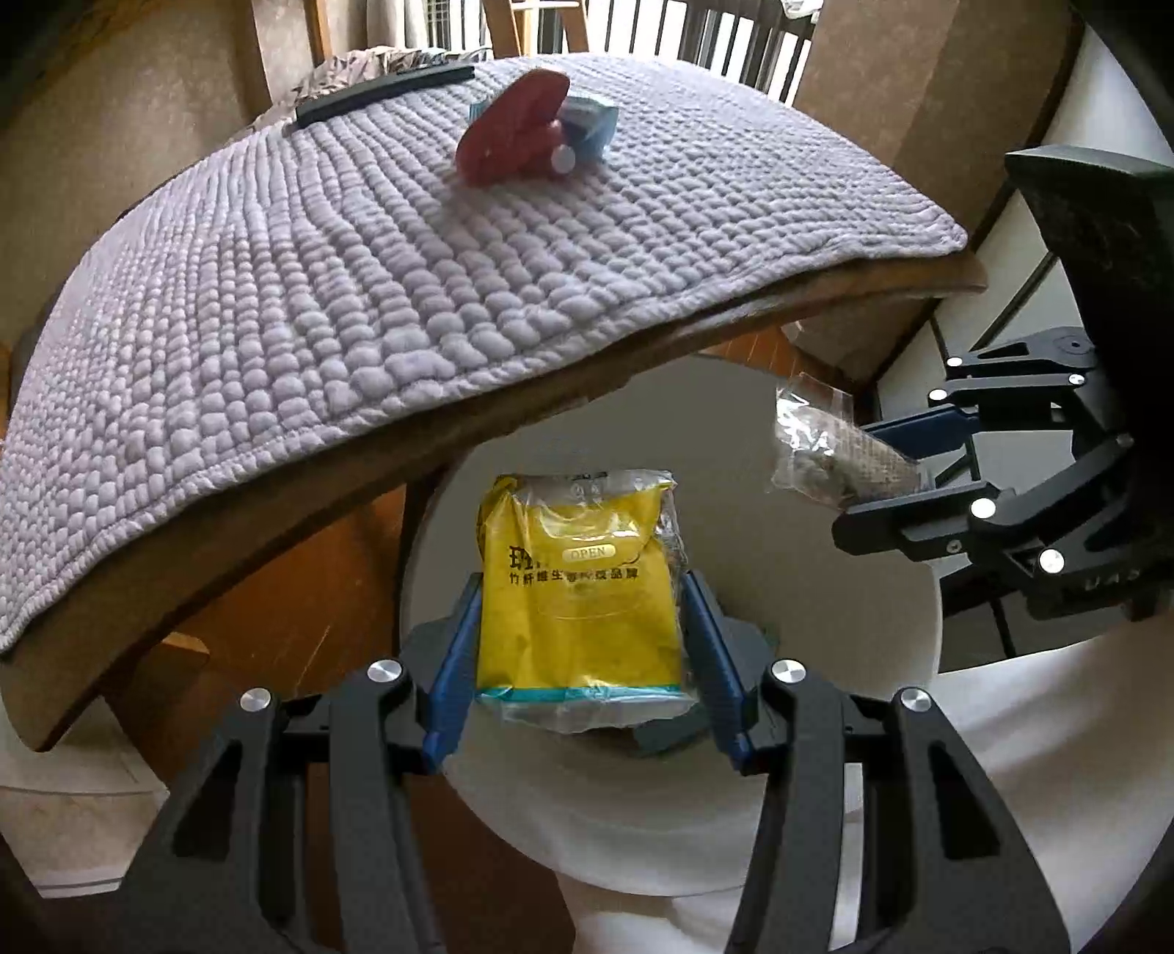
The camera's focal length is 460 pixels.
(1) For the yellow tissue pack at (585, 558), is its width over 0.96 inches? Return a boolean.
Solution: true
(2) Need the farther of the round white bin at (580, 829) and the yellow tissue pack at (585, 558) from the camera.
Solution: the round white bin
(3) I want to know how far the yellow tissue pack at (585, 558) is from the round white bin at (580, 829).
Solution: 5.5 inches
